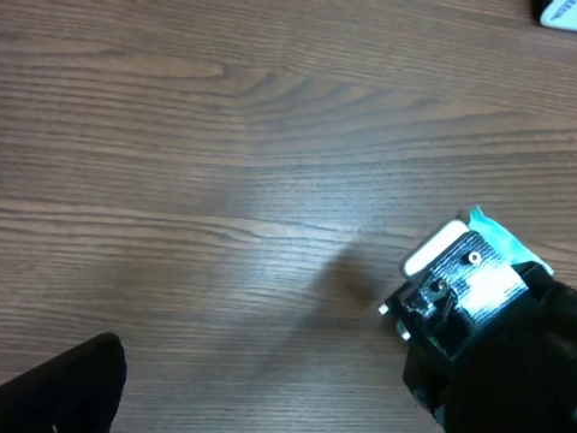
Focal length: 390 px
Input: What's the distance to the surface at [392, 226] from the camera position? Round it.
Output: 31 cm
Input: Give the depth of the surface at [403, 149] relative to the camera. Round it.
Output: 32 cm
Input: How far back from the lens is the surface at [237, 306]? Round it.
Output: 29 cm
